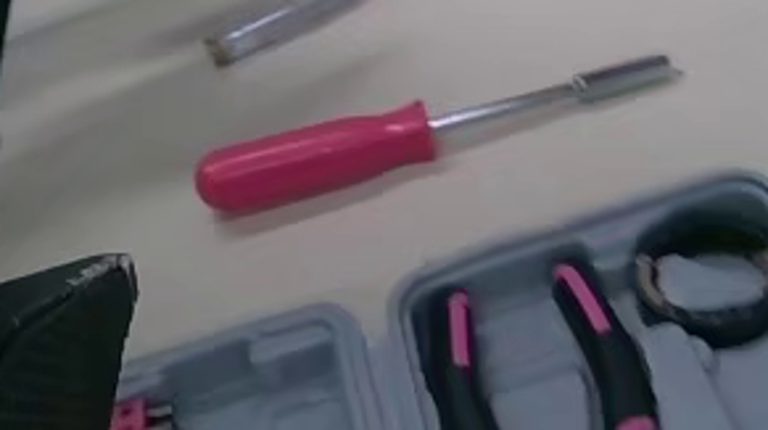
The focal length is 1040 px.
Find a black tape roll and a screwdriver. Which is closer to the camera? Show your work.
Black tape roll: pixel (703, 233), depth ≈ 29.8 cm
Screwdriver: pixel (291, 167), depth ≈ 36.4 cm
Compare the depths: 29.8 < 36.4
Closer to the camera: black tape roll
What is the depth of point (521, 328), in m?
0.294
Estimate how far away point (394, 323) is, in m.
0.296
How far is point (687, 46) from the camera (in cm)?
38.1
